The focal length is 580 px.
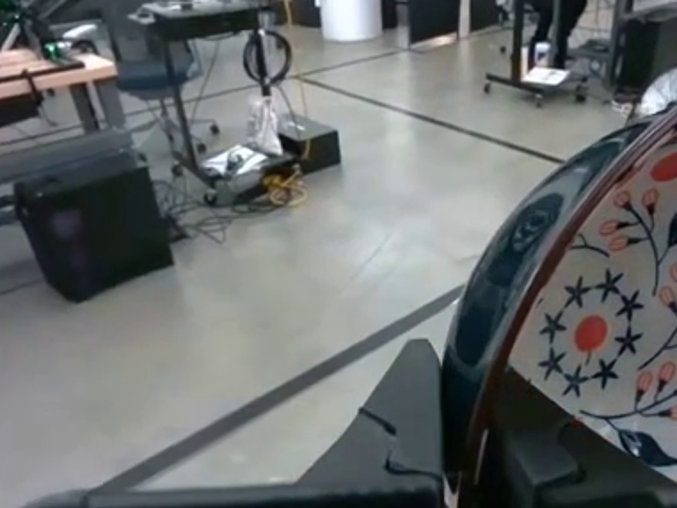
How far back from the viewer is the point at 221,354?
2497 millimetres

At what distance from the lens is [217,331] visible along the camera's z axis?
2646 millimetres

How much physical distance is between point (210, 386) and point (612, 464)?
7.784 feet

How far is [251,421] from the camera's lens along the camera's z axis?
212.0 centimetres

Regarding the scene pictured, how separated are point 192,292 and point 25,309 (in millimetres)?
800

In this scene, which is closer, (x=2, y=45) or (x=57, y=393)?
(x=57, y=393)

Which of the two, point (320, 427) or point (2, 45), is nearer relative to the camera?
point (320, 427)

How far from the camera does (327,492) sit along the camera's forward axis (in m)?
0.04

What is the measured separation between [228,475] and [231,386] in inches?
17.36

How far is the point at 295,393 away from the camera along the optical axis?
7.323 ft

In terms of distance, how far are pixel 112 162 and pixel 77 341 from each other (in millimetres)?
951

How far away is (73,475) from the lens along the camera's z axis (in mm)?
2003

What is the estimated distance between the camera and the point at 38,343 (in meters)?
2.72

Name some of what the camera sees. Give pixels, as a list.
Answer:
- dark outer wall (500,281)

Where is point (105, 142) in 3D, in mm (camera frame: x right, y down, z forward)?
(-1310, -630, 3455)

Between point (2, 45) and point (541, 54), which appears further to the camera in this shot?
point (541, 54)

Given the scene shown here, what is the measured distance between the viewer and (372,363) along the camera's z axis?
7.694ft

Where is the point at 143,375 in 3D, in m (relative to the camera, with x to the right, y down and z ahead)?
(-0.786, 0.498, 2.429)
